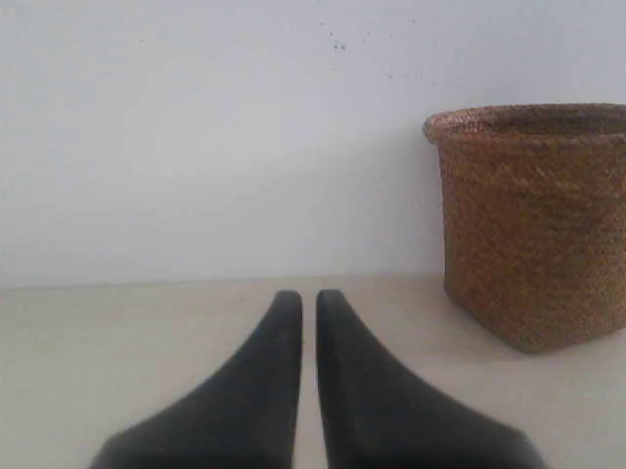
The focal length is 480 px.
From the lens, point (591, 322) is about 20 inches away.
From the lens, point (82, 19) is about 24 inches away.
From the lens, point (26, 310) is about 25 inches away.
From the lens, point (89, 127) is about 25 inches away.
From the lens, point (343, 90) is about 25 inches away.
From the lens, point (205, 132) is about 25 inches away.
